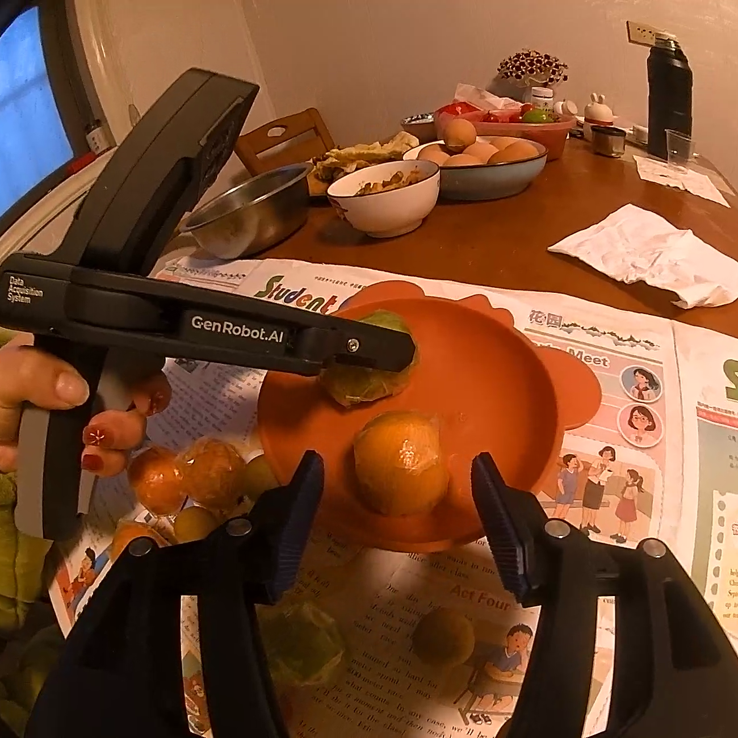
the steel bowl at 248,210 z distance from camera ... 0.32 metres.
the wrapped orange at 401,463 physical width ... 0.03 metres.
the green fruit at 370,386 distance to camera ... 0.17 metres.
